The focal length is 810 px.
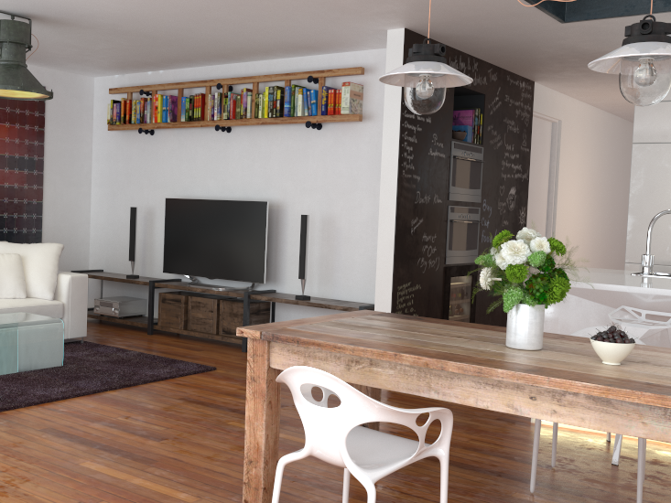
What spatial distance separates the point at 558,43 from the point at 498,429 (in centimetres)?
295

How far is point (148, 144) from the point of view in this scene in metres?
7.92

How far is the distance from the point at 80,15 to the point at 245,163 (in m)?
2.09

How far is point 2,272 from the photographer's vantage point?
630 cm

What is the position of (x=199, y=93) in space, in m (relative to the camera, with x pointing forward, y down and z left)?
(7.32, -1.43, 1.24)

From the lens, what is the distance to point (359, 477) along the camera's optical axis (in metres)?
2.56

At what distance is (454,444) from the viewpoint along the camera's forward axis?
435cm

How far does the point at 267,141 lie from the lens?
7.08 m

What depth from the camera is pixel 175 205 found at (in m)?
7.46

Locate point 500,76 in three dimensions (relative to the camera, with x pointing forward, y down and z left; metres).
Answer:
(7.06, -1.51, -1.41)

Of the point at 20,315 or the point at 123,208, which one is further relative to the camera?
the point at 123,208

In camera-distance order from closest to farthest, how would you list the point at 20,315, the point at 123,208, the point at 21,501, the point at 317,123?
the point at 21,501 < the point at 20,315 < the point at 317,123 < the point at 123,208

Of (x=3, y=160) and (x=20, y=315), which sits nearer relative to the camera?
(x=20, y=315)

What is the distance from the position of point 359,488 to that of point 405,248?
2590 millimetres

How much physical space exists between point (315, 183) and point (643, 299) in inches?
121

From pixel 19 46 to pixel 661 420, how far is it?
16.0 feet

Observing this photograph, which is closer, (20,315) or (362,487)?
(362,487)

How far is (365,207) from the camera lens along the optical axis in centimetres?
652

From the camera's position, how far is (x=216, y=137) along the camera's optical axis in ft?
24.3

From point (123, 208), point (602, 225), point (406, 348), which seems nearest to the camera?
point (406, 348)

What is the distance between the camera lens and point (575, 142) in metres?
8.80

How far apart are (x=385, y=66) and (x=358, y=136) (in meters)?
0.89

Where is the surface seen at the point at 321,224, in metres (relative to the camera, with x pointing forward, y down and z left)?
(6.77, -0.23, 0.12)
